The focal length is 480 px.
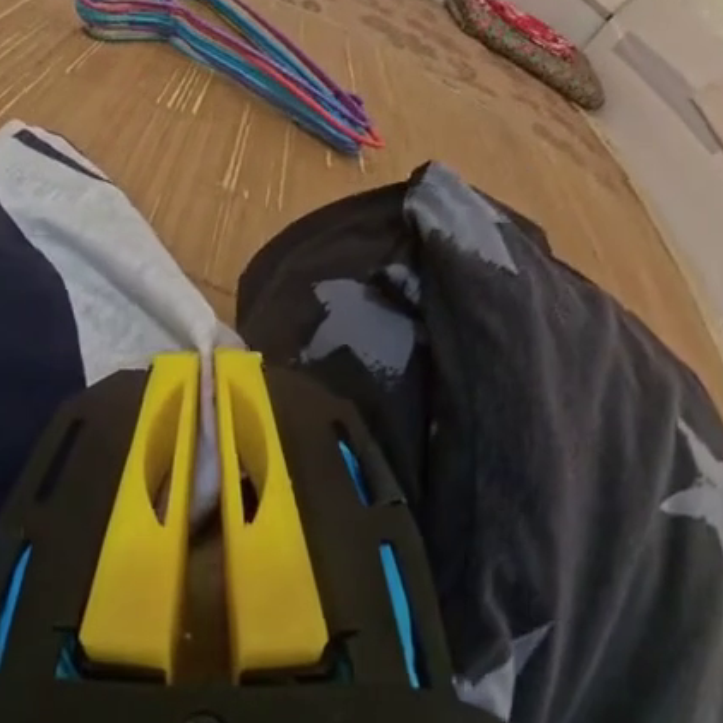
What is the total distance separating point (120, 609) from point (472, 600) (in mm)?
87

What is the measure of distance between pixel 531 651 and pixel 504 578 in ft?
0.069

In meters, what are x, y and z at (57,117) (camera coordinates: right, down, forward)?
(-0.226, -0.199, 0.296)

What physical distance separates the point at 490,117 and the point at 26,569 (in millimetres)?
986

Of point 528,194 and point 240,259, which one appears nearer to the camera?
point 240,259

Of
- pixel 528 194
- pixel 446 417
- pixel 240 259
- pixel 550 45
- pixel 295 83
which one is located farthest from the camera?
pixel 550 45

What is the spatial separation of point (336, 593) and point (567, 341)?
5.81 inches

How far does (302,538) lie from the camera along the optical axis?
7.4 centimetres

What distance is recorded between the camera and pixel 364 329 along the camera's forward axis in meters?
0.191

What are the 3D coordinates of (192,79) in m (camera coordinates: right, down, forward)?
(-0.153, -0.290, 0.421)

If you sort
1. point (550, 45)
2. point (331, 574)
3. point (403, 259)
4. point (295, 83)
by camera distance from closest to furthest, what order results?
point (331, 574) → point (403, 259) → point (295, 83) → point (550, 45)

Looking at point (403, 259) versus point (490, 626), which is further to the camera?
point (403, 259)

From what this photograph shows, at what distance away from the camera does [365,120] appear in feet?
1.542

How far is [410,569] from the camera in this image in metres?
0.074

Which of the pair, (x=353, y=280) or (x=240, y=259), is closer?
(x=353, y=280)

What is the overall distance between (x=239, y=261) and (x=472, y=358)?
0.212 m

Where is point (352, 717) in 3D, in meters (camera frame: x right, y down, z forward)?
(0.002, 0.041, 0.048)

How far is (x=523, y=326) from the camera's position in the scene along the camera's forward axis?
0.166m

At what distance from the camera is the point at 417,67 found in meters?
0.819

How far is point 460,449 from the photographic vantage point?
0.140 m

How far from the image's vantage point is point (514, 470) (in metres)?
0.136

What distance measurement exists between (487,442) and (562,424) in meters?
0.032

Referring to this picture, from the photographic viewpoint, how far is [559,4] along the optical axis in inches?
59.91
